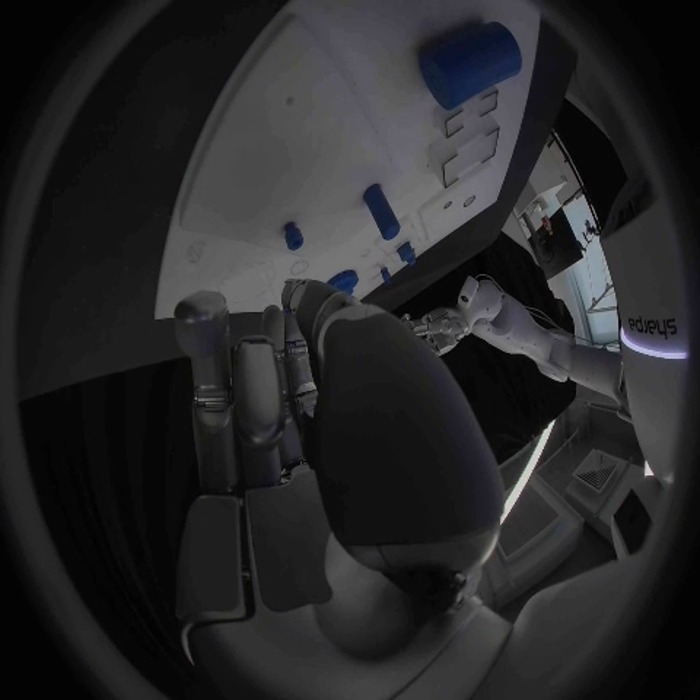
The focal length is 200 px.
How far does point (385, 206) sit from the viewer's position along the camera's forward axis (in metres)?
0.14

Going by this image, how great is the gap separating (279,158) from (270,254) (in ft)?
0.31

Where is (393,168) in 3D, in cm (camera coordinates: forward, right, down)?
(13.2, 4.0, -11.8)

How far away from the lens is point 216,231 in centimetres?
10.4

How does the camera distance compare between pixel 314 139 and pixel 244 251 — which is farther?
pixel 244 251

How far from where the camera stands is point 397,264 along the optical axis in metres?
0.36

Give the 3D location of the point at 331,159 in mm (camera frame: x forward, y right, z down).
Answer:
(104, -8, -98)

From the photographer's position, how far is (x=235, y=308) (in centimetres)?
21.9

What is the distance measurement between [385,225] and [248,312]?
200 millimetres

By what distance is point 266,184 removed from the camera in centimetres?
9.7

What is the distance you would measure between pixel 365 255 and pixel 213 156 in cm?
23.1

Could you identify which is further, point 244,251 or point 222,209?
point 244,251

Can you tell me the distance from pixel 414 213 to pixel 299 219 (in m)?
0.16

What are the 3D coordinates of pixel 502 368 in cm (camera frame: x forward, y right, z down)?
(110.5, 110.0, 11.1)

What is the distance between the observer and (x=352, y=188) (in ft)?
0.44

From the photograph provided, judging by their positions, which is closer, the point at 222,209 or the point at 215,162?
the point at 215,162

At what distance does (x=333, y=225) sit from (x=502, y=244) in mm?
1555

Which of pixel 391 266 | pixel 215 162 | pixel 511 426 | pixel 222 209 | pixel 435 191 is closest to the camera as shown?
pixel 215 162

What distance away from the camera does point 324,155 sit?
9.9 centimetres

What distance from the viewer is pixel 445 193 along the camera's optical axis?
0.643 feet

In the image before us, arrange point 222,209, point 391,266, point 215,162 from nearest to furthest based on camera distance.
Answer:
point 215,162 → point 222,209 → point 391,266

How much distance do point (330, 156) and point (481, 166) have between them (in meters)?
0.20

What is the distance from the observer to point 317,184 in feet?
0.38
